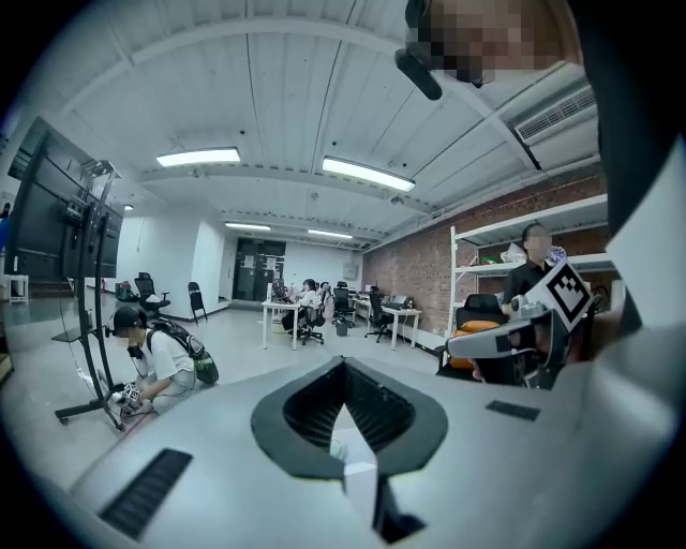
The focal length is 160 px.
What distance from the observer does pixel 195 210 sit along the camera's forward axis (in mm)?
2828

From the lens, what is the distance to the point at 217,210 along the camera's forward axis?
11.611 ft

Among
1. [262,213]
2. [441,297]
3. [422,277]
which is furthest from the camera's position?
[262,213]

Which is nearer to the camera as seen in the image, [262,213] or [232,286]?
[262,213]

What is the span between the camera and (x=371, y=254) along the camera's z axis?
538.4cm

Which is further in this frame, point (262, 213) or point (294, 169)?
point (262, 213)

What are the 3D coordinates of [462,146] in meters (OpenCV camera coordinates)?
(1.483, -1.594, 1.351)

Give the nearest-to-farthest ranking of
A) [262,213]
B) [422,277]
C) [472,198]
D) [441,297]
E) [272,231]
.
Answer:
[472,198], [441,297], [422,277], [262,213], [272,231]

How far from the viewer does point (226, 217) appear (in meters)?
3.71

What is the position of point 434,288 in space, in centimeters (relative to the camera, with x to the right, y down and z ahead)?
(179.5, 21.0, 281.0)

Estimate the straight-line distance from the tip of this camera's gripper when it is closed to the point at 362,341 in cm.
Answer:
344.0

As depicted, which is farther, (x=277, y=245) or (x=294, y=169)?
(x=277, y=245)

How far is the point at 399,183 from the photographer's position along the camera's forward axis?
6.113 ft

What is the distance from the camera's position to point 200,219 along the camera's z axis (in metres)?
2.93

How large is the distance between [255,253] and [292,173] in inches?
132.74

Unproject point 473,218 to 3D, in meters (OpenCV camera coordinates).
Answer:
(2.133, -0.957, 2.075)

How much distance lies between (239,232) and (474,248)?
19.715 feet

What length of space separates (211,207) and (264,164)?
240.9 cm

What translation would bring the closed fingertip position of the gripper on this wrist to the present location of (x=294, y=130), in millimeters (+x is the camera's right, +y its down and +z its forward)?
(-544, -1794, 1367)

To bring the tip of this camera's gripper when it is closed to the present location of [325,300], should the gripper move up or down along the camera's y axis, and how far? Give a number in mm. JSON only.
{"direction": "down", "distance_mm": 378}

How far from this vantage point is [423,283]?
310.6cm

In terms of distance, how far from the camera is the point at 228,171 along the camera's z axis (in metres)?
1.97

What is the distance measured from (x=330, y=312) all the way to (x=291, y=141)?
9.118 feet

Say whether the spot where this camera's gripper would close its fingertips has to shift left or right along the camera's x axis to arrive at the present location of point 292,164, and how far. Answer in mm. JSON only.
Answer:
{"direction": "left", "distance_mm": 728}

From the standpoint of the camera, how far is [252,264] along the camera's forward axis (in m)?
4.81

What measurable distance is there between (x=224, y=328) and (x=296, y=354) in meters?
1.86

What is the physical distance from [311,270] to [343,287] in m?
1.19
